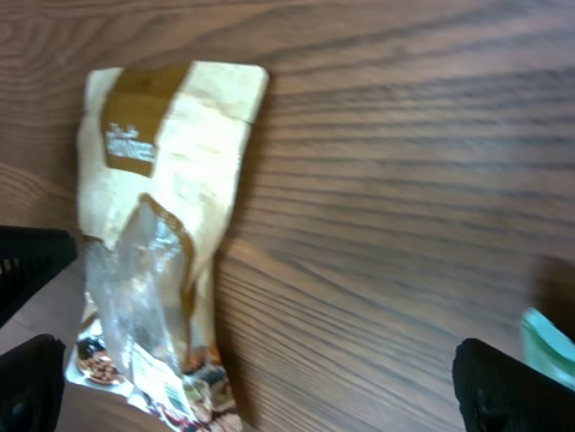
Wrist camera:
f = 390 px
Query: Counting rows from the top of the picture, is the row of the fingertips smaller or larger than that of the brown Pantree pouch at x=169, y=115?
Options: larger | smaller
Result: larger
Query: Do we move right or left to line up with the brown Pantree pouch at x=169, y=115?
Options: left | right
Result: left
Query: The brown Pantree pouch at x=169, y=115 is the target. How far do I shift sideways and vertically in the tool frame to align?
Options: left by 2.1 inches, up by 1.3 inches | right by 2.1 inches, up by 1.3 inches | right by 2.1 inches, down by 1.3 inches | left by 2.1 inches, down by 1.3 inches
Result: left by 2.1 inches, up by 1.3 inches
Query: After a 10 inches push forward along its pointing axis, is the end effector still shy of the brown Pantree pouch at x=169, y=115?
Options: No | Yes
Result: No
